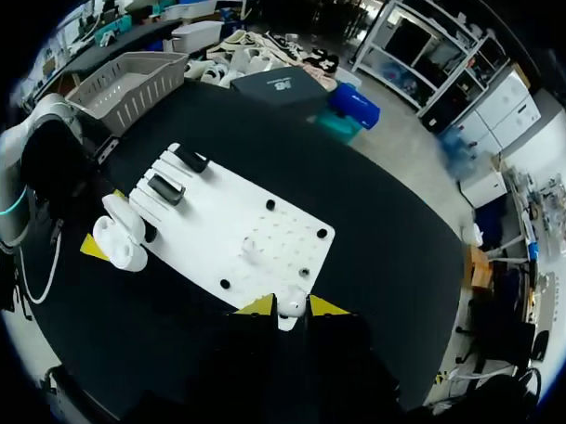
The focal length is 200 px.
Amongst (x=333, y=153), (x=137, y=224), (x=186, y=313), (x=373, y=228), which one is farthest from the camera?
(x=333, y=153)

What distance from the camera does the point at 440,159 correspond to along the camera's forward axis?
1.851 m

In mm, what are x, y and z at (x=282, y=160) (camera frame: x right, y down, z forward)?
(-2, -85, 314)

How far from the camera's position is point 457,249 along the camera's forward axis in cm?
34.1

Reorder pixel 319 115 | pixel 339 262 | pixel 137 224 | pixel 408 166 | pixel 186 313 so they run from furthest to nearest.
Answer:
pixel 408 166 > pixel 319 115 > pixel 339 262 > pixel 186 313 > pixel 137 224

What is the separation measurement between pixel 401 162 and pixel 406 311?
172.3 cm

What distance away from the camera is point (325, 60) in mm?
895

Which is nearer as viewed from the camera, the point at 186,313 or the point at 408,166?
the point at 186,313

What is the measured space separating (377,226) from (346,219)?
0.063 m

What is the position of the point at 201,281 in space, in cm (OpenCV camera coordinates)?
(-10.2, 8.4, 21.6)

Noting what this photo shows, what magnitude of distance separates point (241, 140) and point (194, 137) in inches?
3.29

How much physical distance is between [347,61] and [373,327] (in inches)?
134.95

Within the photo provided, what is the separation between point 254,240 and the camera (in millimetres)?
248

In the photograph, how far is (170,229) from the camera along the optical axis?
9.08 inches

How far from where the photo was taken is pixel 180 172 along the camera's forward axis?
26.3 cm

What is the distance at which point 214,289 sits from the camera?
216 millimetres

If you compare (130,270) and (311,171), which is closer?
(130,270)

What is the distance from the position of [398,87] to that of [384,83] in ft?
0.775

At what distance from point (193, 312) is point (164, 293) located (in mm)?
46

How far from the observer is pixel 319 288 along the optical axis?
0.810ft

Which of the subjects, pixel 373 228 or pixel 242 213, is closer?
pixel 242 213

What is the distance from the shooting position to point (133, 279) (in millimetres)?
200

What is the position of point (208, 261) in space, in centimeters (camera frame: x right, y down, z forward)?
(-9.3, 6.0, 22.7)
